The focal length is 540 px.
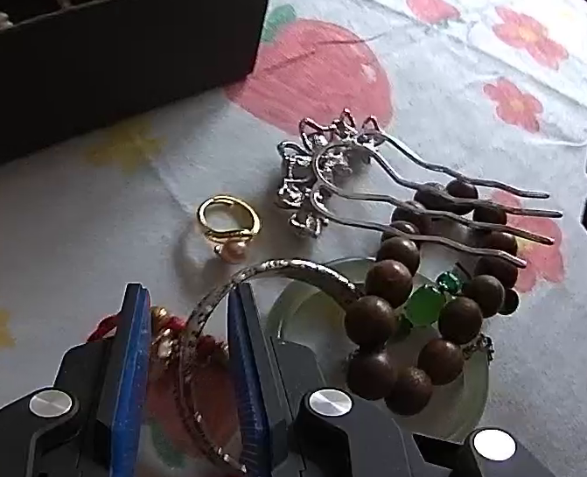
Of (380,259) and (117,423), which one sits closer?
(117,423)

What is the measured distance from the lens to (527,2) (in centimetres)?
31.3

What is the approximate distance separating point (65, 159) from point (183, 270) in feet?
0.192

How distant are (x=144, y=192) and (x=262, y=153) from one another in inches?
1.80

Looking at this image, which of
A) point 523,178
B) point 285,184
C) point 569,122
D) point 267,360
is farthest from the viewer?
point 569,122

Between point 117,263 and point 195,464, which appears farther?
point 117,263

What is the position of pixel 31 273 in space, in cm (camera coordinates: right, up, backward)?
(-7.8, -1.2, -15.0)

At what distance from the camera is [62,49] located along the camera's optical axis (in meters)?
0.141

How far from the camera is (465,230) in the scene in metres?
0.183

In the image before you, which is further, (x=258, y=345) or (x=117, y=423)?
(x=258, y=345)

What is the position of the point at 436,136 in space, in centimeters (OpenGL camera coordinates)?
(6.2, 4.1, -22.1)

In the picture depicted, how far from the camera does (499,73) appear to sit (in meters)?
0.257

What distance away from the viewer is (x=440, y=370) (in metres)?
0.136

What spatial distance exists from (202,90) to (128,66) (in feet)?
0.132

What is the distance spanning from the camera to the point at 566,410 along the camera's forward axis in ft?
0.555

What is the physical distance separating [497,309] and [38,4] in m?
0.225

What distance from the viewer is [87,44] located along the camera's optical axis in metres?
0.145

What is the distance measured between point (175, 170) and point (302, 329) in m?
0.070

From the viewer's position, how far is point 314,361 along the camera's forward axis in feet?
0.322

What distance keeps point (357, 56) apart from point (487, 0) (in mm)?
129

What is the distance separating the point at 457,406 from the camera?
0.502ft

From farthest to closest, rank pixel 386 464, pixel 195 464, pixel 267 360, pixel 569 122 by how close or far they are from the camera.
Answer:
pixel 569 122 → pixel 195 464 → pixel 267 360 → pixel 386 464

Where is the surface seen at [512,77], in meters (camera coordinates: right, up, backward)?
(0.118, 0.079, -0.259)
